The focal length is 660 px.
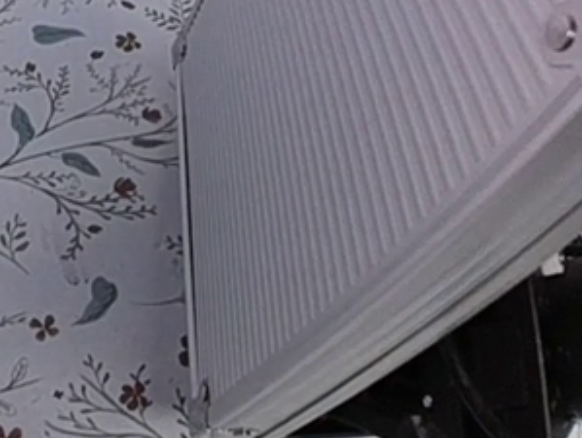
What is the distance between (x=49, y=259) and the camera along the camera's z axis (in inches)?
11.61

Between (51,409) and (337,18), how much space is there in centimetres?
19.3

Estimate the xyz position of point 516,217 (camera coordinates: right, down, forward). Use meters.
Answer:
(0.044, 0.000, 0.125)

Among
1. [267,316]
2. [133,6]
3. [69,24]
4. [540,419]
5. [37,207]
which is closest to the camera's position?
[540,419]

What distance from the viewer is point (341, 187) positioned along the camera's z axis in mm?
172

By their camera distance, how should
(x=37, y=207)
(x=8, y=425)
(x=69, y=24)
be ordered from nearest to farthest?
(x=8, y=425)
(x=37, y=207)
(x=69, y=24)

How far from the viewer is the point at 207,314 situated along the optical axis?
0.252 metres

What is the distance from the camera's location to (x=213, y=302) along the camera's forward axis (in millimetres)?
247

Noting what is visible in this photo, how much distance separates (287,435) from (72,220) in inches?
5.72

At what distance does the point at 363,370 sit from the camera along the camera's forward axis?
18.4 centimetres

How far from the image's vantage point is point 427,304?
153 mm

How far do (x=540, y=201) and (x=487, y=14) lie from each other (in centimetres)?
3.8

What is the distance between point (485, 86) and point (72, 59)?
0.301 m

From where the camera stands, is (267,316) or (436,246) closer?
(436,246)

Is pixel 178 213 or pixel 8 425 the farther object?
pixel 178 213

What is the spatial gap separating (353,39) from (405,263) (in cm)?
6.6

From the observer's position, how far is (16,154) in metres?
0.319

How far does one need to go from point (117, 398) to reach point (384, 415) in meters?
0.114

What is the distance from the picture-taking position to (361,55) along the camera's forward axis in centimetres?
16.9

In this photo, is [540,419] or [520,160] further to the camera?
[540,419]

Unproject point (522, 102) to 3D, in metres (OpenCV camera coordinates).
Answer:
(0.043, -0.020, 0.115)

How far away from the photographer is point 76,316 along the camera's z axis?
0.936 feet

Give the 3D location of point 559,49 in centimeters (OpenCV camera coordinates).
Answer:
(4.7, -2.8, 10.7)
